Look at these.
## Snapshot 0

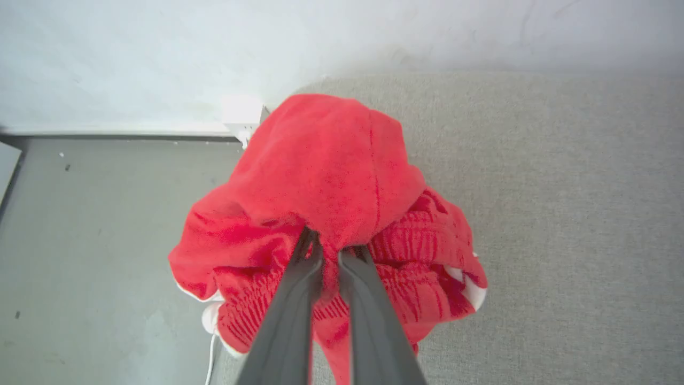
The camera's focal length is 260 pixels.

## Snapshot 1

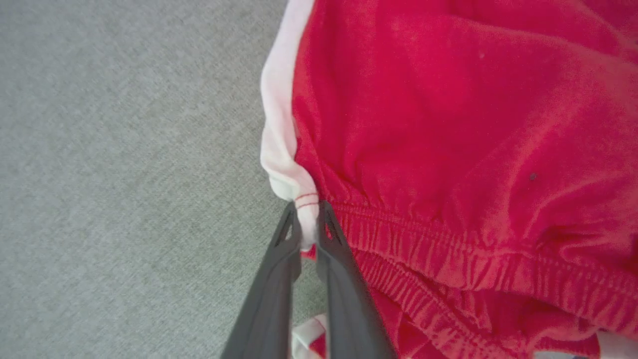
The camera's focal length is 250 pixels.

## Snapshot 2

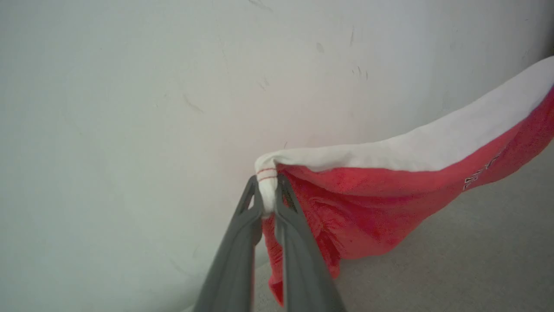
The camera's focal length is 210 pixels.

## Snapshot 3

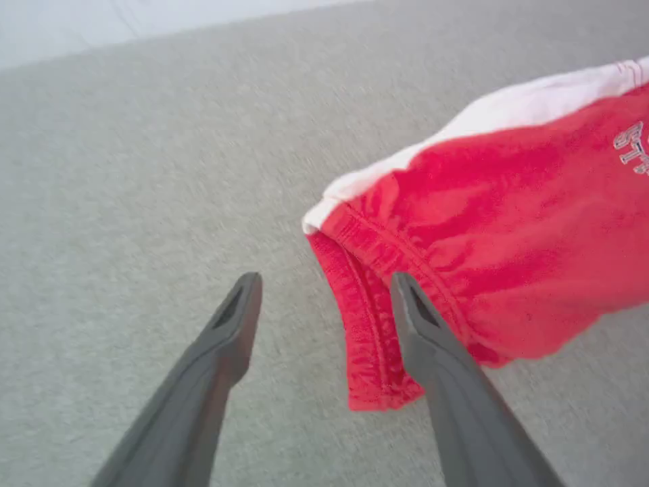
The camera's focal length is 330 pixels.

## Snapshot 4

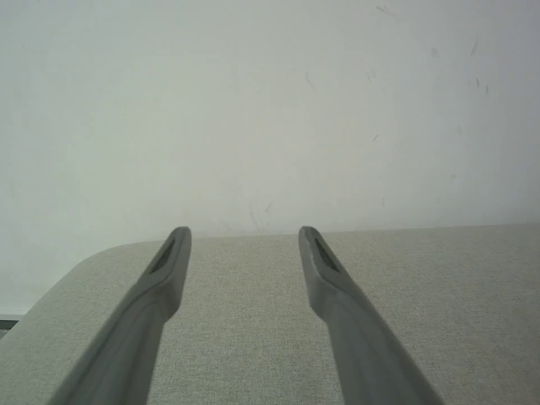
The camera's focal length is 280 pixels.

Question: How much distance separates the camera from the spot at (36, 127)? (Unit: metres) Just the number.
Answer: 0.492

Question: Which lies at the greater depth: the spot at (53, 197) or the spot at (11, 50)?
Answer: spot at (53, 197)

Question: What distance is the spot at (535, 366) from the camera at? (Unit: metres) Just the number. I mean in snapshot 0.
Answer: 0.193

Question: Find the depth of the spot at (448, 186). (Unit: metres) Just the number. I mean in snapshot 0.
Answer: 0.261

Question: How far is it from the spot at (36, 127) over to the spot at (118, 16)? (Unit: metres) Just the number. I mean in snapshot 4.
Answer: 0.270

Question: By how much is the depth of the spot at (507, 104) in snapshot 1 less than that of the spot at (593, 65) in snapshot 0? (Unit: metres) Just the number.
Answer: 0.239

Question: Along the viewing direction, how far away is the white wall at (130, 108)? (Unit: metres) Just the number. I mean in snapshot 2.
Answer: 0.237

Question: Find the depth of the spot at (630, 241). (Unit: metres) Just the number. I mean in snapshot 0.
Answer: 0.207

